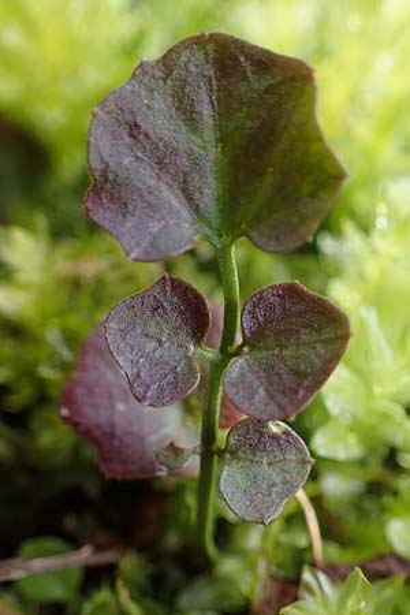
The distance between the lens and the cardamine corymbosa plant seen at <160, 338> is 0.047 m.
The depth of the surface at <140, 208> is 0.049 m.
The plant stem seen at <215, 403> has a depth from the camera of 0.049 m.
